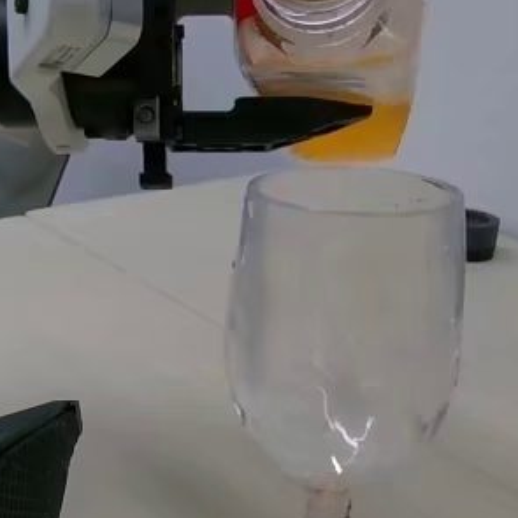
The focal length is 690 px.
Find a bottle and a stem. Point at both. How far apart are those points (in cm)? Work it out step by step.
Bottle: pixel (329, 11), depth ~ 20.4 cm
Stem: pixel (329, 506), depth ~ 21.1 cm
Offset in the image plane ~ 14.8 cm
Depth offset = 21.1 - 20.4 = 0.7 cm
Distance = sqrt(offset in the image plane**2 + depth offset**2) = sqrt(14.8**2 + 0.7**2) = 14.8 cm
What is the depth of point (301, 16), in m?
0.20
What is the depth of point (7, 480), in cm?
7.6
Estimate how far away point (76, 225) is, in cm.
71.0
